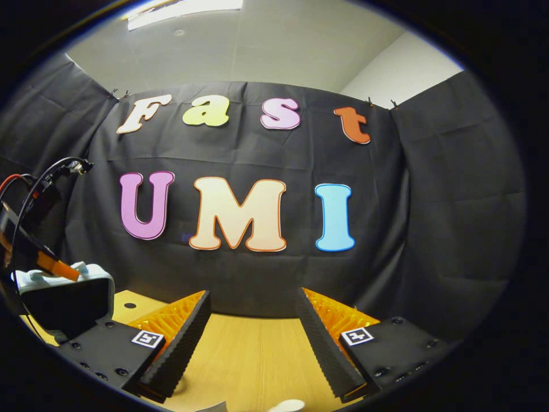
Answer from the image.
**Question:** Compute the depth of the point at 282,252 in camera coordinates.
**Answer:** The point at 282,252 sits about 71.3 centimeters away.

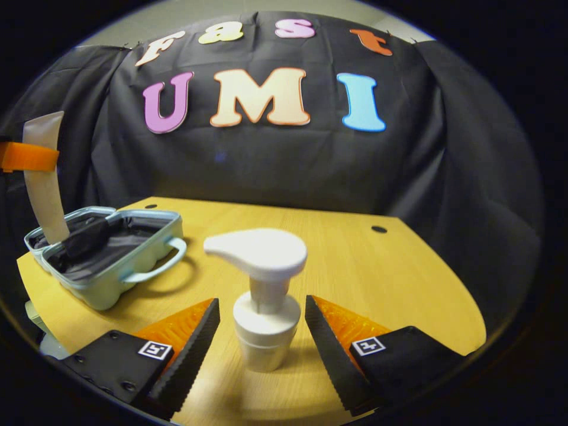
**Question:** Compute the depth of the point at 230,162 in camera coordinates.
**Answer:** The point at 230,162 sits about 71.9 centimeters away.

